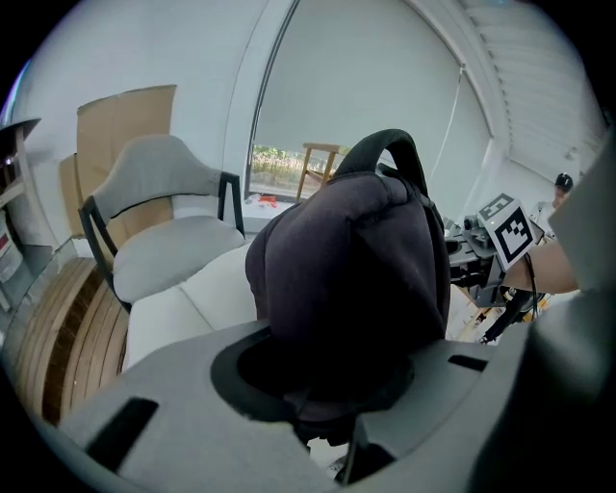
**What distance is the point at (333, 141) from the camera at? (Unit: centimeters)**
It's 81.8 cm away.

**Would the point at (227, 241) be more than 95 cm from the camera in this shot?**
No.

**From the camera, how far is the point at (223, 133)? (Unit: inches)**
Maybe 18.7 in.

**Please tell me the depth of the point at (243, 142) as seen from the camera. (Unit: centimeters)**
52.1 cm.

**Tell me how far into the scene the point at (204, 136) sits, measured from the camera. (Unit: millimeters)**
Close to 454 mm.

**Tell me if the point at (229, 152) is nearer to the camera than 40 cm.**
No.

